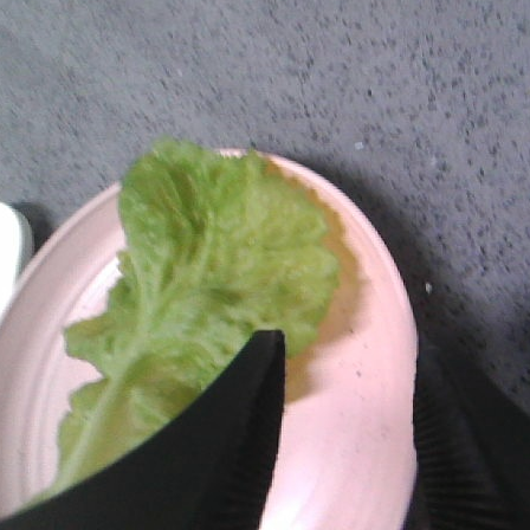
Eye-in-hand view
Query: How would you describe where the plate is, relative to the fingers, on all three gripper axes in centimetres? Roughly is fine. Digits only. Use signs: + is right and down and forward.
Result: (0, 7, 6)
